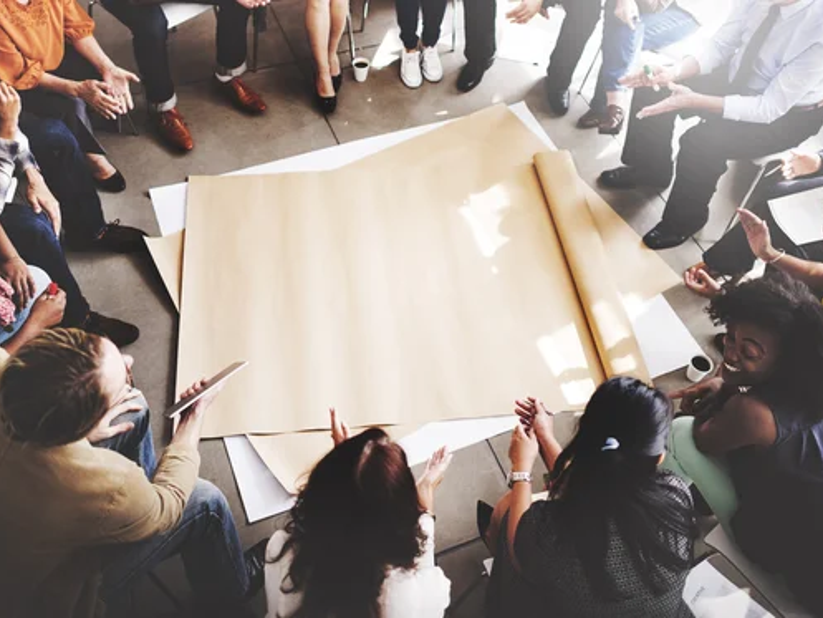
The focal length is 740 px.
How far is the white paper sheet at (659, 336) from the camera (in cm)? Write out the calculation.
Endpoints: (628, 294), (656, 378)
True size ≈ 33.6 cm
Size in the image = sqrt((656 - 628)^2 + (378 - 294)^2) = 89 px
Depth = focal length * true size / size in the image = 740 * 33.6 / 89 = 279.4 cm
